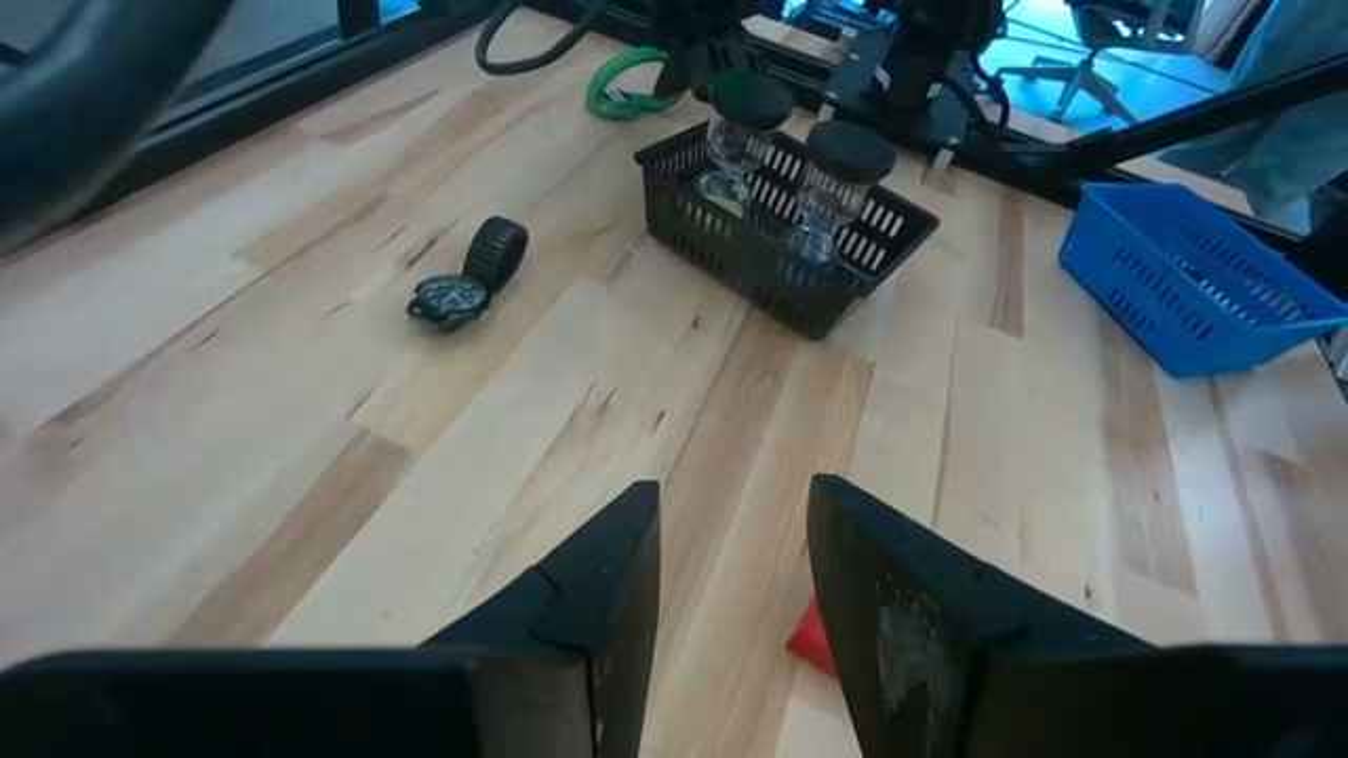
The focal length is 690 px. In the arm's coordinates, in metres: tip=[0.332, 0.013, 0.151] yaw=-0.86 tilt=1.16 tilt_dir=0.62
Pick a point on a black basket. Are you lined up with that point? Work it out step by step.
Black basket: at (807, 293)
Where the gripper would land if lowered straight down: below the picture
Gap right in the picture ≈ 0.086 m
Gap up in the picture ≈ 0.235 m
Picture right, in the arm's axes = (cos(yaw), sin(yaw)) = (cos(-0.86), sin(-0.86)) = (0.652, -0.758)
Picture up, in the arm's axes = (-sin(yaw), cos(yaw)) = (0.758, 0.652)
Move = gap right × picture right + gap up × picture up = 0.086 × (0.652, -0.758) + 0.235 × (0.758, 0.652) = (0.234, 0.088) m
New position = tip + move = (0.332, 0.013) + (0.234, 0.088) = (0.566, 0.101) m
Distance to move = √(0.234² + 0.088²) = 0.250 m
Lined up (within 0.02 m)? 0.250 ≥ 0.02, so no
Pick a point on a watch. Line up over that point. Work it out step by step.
Watch: at (451, 297)
Where the gripper would land if lowered straight down: below the picture
Gap right in the picture ≈ -0.096 m
Gap up in the picture ≈ 0.204 m
Picture right, in the arm's axes = (cos(yaw), sin(yaw)) = (cos(-0.86), sin(-0.86)) = (0.652, -0.758)
Picture up, in the arm's axes = (-sin(yaw), cos(yaw)) = (0.758, 0.652)
Move = gap right × picture right + gap up × picture up = -0.096 × (0.652, -0.758) + 0.204 × (0.758, 0.652) = (0.092, 0.206) m
New position = tip + move = (0.332, 0.013) + (0.092, 0.206) = (0.424, 0.219) m
Distance to move = √(0.092² + 0.206²) = 0.226 m
Lined up before the move (within 0.02 m)? 0.226 ≥ 0.02, so no
